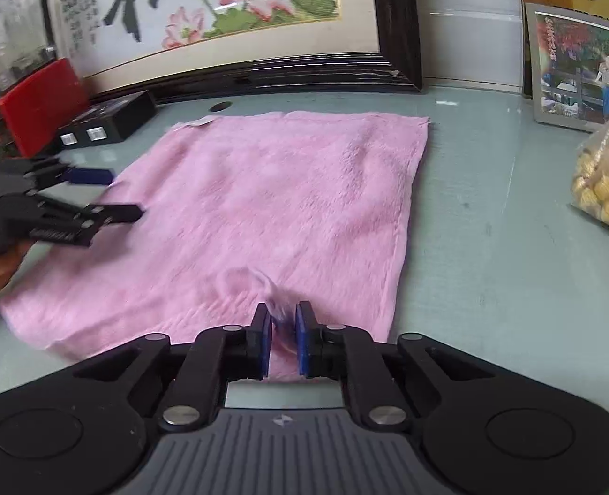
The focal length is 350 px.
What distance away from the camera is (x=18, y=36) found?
16.40 inches

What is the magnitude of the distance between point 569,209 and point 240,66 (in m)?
0.446

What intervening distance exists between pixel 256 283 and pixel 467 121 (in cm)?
27.7

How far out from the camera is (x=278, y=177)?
286 mm

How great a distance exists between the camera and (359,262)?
19.7cm

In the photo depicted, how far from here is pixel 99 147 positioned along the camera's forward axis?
49.1cm

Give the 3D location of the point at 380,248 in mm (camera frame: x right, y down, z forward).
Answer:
(46, 1, 210)

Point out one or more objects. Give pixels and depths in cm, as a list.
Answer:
- towel (278, 187): 27.5 cm

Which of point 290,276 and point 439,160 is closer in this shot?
point 290,276

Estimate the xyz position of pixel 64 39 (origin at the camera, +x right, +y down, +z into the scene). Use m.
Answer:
(-0.575, -0.499, 0.583)

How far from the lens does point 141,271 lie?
0.772 feet

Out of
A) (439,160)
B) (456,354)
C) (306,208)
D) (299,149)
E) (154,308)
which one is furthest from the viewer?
(299,149)

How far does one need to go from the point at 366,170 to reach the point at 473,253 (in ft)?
0.353

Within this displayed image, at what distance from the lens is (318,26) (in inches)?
14.91

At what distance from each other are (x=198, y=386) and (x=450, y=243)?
19.0 cm

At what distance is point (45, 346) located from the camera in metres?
0.201

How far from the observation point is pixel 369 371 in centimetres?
7.4

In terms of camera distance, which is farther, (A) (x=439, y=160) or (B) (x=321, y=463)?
(A) (x=439, y=160)
